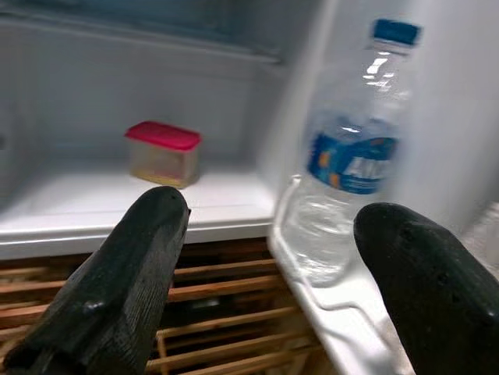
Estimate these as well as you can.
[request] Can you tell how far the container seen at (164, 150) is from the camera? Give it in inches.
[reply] roughly 16.3 inches
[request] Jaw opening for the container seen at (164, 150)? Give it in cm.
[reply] roughly 9.2 centimeters
